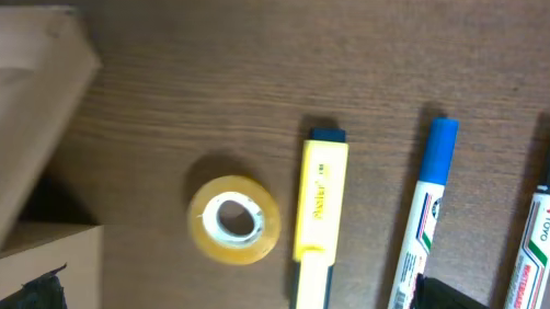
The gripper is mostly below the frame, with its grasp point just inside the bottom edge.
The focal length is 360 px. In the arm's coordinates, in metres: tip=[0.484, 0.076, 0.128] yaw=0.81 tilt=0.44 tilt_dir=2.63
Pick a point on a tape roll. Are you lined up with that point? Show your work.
Tape roll: pixel (238, 249)
Where the gripper would land: (265, 219)
Gap right in the picture ≈ -0.017 m
Gap up in the picture ≈ -0.019 m
Picture right, in the arm's axes = (cos(yaw), sin(yaw)) = (cos(0.81), sin(0.81)) = (0.689, 0.724)
Picture up, in the arm's axes = (-sin(yaw), cos(yaw)) = (-0.724, 0.689)
Move = gap right × picture right + gap up × picture up = -0.017 × (0.689, 0.724) + (-0.019) × (-0.724, 0.689) = (0.002, -0.025) m
Goal = tip + move = (0.484, 0.076) + (0.002, -0.025) = (0.486, 0.051) m
Length of the move = √(0.002² + (-0.025)²) = 0.025 m
Lined up (within 0.02 m)? 0.025 ≥ 0.02, so no
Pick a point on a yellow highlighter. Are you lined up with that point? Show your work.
Yellow highlighter: pixel (325, 148)
Where the gripper would land: (265, 219)
Gap right in the picture ≈ 0.036 m
Gap up in the picture ≈ 0.044 m
Picture right, in the arm's axes = (cos(yaw), sin(yaw)) = (cos(0.81), sin(0.81)) = (0.689, 0.724)
Picture up, in the arm's axes = (-sin(yaw), cos(yaw)) = (-0.724, 0.689)
Move = gap right × picture right + gap up × picture up = 0.036 × (0.689, 0.724) + 0.044 × (-0.724, 0.689) = (-0.007, 0.056) m
Goal = tip + move = (0.484, 0.076) + (-0.007, 0.056) = (0.477, 0.132) m
Length of the move = √((-0.007)² + 0.056²) = 0.056 m
Lined up (within 0.02 m)? 0.056 ≥ 0.02, so no
